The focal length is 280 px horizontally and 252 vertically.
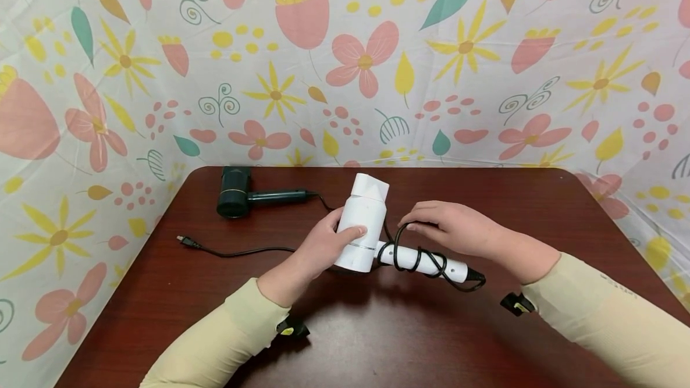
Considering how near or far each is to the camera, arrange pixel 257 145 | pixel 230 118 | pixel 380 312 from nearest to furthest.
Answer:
1. pixel 380 312
2. pixel 230 118
3. pixel 257 145

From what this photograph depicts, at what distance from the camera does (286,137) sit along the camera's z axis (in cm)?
67.0

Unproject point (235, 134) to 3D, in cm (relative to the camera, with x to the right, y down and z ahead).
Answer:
(-26.8, -16.2, 66.7)

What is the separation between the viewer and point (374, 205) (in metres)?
0.42

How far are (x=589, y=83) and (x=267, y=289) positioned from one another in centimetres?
70.6

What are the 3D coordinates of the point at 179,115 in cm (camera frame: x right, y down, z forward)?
(-39.0, -20.6, 63.4)

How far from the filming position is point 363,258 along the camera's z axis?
1.327 feet

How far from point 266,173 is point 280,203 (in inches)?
6.22

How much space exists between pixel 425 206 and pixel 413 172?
15.68 inches

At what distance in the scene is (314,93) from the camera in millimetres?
564

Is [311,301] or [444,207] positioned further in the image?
[311,301]

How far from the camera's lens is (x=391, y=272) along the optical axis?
53.7 centimetres

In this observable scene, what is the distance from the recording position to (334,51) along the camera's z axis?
19.45 inches

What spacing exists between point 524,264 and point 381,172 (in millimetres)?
493

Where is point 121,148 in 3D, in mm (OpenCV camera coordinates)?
(-388, -88, 461)

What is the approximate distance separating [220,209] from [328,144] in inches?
12.11

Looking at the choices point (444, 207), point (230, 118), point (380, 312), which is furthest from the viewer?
point (230, 118)

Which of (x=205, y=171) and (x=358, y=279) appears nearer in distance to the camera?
(x=358, y=279)

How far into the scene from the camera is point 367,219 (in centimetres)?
40.9

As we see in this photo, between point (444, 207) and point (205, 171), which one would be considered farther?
point (205, 171)

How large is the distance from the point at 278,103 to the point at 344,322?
493mm

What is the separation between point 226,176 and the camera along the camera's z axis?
0.66 metres

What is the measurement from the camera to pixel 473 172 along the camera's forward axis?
0.77m
